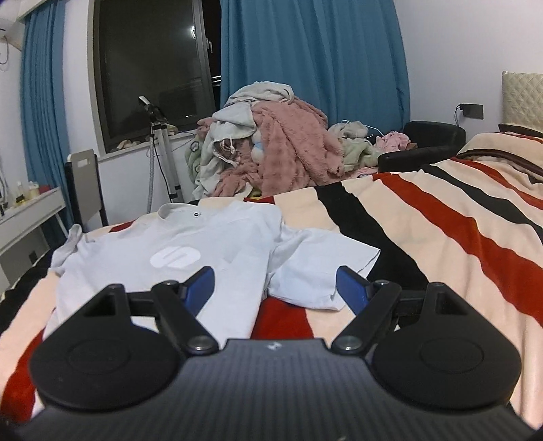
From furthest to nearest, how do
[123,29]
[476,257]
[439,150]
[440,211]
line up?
[123,29], [439,150], [440,211], [476,257]

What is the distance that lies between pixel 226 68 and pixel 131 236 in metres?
1.31

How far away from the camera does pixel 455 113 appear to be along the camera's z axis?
125.7 centimetres

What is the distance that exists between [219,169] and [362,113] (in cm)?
115.6

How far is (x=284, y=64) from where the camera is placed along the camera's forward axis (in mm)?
1500

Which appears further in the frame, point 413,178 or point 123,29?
point 123,29

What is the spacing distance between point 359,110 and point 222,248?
162.9 cm

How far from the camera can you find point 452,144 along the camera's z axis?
1.24 meters

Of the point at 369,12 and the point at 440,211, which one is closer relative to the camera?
the point at 440,211

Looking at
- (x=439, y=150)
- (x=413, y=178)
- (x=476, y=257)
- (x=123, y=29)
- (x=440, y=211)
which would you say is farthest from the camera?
(x=123, y=29)

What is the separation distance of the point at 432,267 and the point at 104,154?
2.06 metres

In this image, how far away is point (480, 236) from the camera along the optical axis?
1.261 feet

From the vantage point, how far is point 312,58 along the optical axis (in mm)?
1515

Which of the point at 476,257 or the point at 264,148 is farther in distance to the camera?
the point at 264,148

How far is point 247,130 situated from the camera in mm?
1174

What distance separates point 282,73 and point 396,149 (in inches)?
35.03

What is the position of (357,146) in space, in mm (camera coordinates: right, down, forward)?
(420, -330, 1233)

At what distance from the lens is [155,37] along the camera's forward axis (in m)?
1.40

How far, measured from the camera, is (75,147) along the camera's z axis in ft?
4.77

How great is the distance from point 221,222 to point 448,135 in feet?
4.87

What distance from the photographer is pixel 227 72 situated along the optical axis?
142.9 centimetres

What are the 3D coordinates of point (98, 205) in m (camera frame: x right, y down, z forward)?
(-1.000, -0.026, 1.156)

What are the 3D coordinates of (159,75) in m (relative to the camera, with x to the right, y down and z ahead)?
(-0.864, -0.992, 1.520)
